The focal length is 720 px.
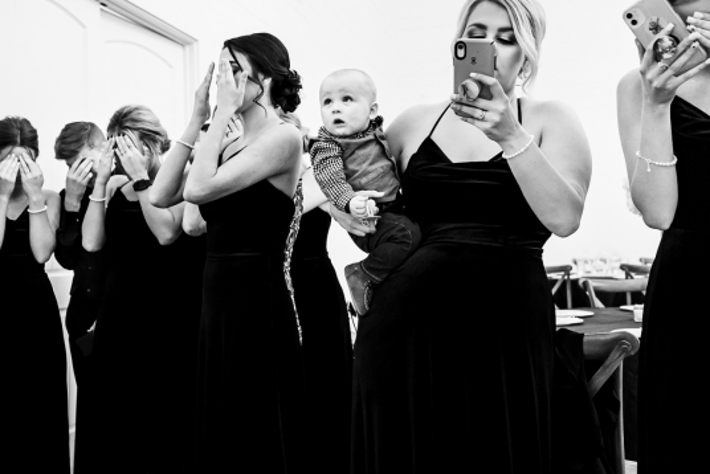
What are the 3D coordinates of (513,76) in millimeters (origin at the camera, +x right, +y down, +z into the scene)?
(329, -335, 1503)

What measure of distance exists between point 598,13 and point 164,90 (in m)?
5.99

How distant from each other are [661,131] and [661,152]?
0.04 metres

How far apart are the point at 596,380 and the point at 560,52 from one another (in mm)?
7485

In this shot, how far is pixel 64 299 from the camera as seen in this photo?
11.5ft

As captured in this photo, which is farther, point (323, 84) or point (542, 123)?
point (323, 84)

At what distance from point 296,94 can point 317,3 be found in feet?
16.3

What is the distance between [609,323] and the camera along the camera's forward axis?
301cm

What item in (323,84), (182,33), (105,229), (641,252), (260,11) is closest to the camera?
(323,84)

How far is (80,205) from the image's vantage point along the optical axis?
3003 mm

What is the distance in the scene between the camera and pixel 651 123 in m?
1.35

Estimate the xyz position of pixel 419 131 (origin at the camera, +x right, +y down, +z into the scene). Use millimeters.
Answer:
(143, -235, 1604)

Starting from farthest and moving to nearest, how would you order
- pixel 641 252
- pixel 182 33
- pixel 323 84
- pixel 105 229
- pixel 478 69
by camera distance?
pixel 641 252 > pixel 182 33 > pixel 105 229 > pixel 323 84 > pixel 478 69

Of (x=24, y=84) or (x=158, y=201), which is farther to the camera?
(x=24, y=84)

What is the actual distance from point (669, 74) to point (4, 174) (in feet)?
7.61

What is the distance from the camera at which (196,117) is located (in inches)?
93.1

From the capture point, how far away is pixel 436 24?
9.17 meters

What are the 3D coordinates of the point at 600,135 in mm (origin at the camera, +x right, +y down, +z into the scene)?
(2871, -1189, 8510)

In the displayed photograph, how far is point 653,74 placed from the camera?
51.2 inches

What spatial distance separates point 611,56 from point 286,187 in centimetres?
734

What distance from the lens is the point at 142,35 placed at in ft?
13.9

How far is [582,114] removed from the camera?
8.56m

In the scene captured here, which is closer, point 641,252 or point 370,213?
point 370,213
